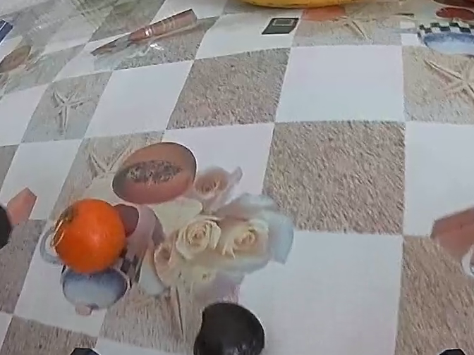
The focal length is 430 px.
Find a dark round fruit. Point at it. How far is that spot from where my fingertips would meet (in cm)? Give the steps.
Where the fingertips would meet: pixel (268, 353), depth ≈ 12.9 cm
Dark round fruit: pixel (228, 336), depth ≈ 15.4 cm
Forward = object depth − fingertip depth = 15.4 − 12.9 = 2.5 cm
Right of the fingertips ≈ -1.4 cm
Down from the fingertips ≈ 0.0 cm
Total distance = √(forward² + right² + down²) = √(2.5² + (-1.4)² + 0.0²) = 2.9 cm
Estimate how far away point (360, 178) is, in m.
0.192
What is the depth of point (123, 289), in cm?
19.9
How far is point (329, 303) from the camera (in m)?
0.169
